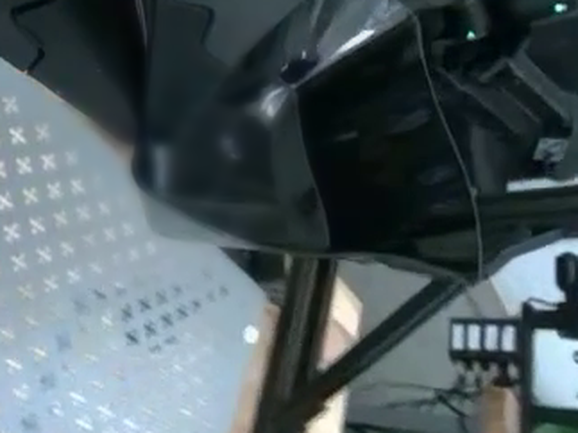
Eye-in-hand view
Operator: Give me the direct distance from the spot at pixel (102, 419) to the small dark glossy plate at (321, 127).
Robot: about 34.1 centimeters
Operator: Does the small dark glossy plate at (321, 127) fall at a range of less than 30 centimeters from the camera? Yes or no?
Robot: yes
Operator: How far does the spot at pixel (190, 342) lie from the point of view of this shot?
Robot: about 51.1 centimeters
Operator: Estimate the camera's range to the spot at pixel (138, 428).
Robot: about 44.5 centimeters
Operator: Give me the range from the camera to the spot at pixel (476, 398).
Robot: about 170.7 centimeters
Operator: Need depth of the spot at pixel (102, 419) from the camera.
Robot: about 41.5 centimeters
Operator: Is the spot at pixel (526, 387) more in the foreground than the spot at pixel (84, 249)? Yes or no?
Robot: no
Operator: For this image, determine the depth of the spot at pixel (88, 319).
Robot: about 41.1 centimeters
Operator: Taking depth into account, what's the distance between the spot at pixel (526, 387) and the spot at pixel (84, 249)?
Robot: about 153.6 centimeters
